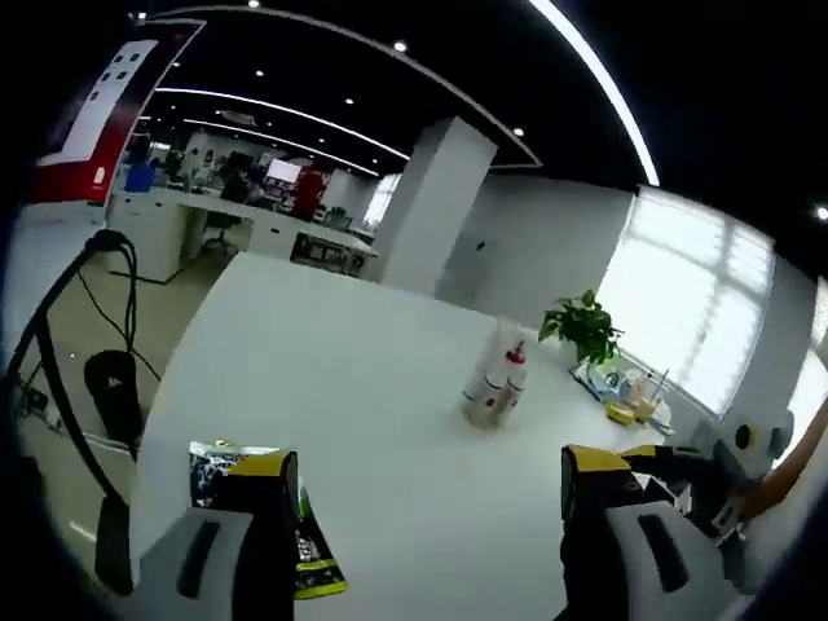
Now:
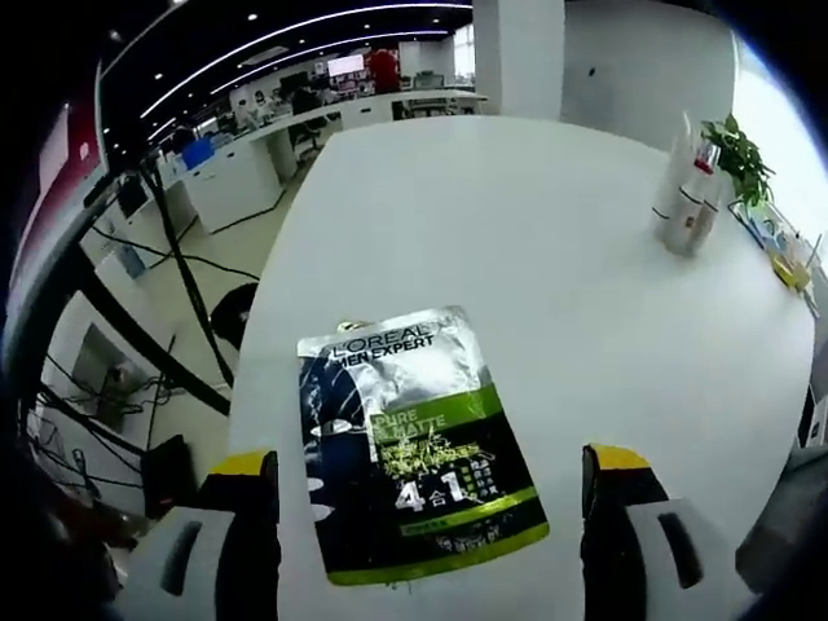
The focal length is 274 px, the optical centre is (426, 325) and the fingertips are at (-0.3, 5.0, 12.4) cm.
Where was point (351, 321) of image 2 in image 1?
[224, 440]
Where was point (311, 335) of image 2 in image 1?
[198, 441]
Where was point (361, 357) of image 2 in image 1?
[230, 465]
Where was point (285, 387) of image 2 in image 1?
[178, 472]
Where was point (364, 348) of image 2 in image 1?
[232, 460]
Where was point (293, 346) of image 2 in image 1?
[186, 443]
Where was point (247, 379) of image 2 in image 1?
[149, 457]
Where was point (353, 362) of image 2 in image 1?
[225, 467]
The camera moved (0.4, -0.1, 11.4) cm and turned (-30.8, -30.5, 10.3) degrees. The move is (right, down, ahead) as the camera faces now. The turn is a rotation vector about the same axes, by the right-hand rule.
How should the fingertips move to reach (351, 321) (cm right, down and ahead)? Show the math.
Same point in image 1: (224, 440)
Lens distortion: too large to triangulate
Estimated depth ≈ 18.6 cm
Right of the camera = (x − centre x) × depth ÷ focal length = (351 − 426) × 18.6 ÷ 274 = -5.1 cm
Down from the camera = (y − centre y) × depth ÷ focal length = (321 − 325) × 18.6 ÷ 274 = -0.3 cm
From the fingertips = (right, down, depth) − fingertips = (-5.1, -0.3, 18.6) − (-0.3, 5.0, 12.4) = (-4.8, -5.3, 6.2) cm
Between the fingers? no
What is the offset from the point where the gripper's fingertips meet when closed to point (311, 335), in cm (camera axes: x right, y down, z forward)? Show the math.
Same point in image 1: (198, 441)
Lens distortion: too large to triangulate
Estimated depth ≈ 18.1 cm
Right of the camera ≈ -8.1 cm
Down from the camera ≈ 0.7 cm
From the fingertips = (right, down, depth) − fingertips = (-8.1, 0.7, 18.1) − (-0.3, 5.0, 12.4) = (-7.8, -4.3, 5.7) cm
Between the fingers? no
